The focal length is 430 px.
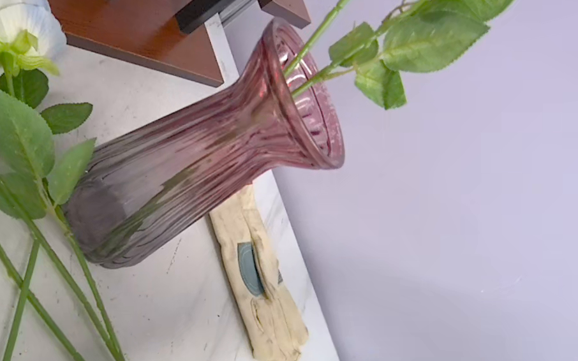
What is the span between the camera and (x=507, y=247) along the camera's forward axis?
68.3 cm

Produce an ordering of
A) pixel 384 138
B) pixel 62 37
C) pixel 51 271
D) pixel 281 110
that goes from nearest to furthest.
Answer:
pixel 281 110 < pixel 51 271 < pixel 62 37 < pixel 384 138

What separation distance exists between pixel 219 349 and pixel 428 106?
467mm

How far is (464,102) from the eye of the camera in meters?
0.708

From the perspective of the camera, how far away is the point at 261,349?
20.41 inches

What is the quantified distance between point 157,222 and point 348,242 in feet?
1.627

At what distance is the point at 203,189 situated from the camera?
302 millimetres

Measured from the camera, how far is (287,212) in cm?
80.7

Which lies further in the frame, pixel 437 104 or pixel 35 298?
pixel 437 104

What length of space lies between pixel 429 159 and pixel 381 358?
0.310m

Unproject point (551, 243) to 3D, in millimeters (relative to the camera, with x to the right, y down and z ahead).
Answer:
(335, 87, 666)

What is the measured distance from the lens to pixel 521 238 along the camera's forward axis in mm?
677

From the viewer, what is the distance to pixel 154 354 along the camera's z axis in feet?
1.206

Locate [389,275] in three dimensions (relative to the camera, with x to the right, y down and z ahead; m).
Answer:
(0.153, 0.149, 0.741)

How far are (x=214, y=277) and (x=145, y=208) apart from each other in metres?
0.220

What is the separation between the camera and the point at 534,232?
0.672 meters

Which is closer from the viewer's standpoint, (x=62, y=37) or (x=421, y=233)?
(x=62, y=37)

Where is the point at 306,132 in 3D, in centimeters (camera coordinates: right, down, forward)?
(0.7, -2.4, 26.2)

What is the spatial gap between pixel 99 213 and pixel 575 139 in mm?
608

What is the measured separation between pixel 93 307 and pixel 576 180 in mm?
619

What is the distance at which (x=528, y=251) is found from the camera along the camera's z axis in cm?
67.4

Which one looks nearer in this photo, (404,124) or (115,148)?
(115,148)

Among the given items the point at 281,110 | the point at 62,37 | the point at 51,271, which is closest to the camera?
the point at 281,110
